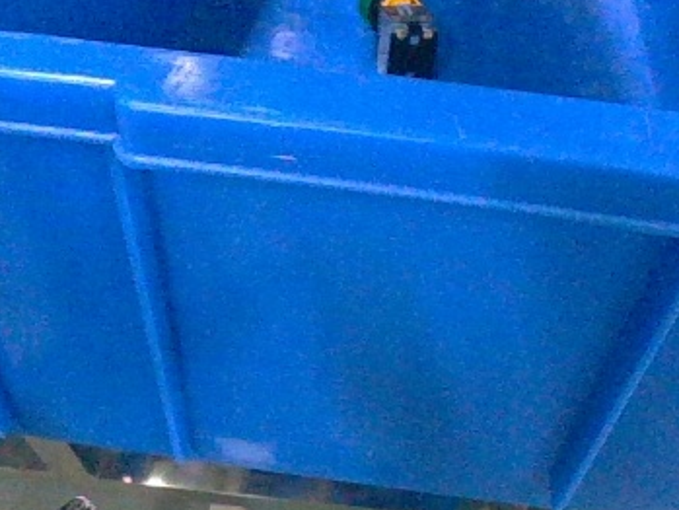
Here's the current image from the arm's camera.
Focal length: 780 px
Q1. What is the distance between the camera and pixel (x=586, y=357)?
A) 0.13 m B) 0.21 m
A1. B

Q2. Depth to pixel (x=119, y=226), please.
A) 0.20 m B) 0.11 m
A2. A

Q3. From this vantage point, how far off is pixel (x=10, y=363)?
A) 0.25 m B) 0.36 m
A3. A

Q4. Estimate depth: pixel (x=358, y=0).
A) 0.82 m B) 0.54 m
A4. B

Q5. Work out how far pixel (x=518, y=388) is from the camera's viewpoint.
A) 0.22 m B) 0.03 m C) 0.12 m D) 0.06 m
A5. A

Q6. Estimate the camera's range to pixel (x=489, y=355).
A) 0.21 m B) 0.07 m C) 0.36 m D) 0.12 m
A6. A

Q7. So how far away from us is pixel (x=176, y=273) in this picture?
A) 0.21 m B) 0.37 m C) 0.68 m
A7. A

